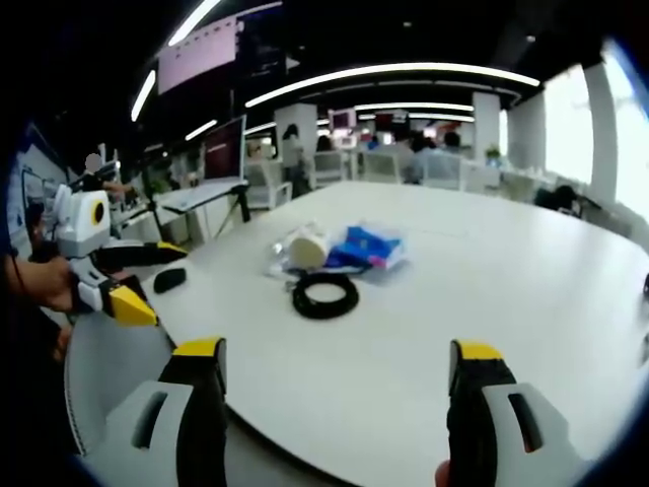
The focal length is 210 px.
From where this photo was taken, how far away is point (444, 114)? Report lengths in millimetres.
Approximately 4563 mm
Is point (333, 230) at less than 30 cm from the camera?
No
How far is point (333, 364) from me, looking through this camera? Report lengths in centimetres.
Approximately 23.6 cm
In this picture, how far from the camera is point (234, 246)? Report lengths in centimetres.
Approximately 56.8 cm
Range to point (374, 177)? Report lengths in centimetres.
Approximately 259.3 cm
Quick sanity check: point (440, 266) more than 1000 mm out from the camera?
No
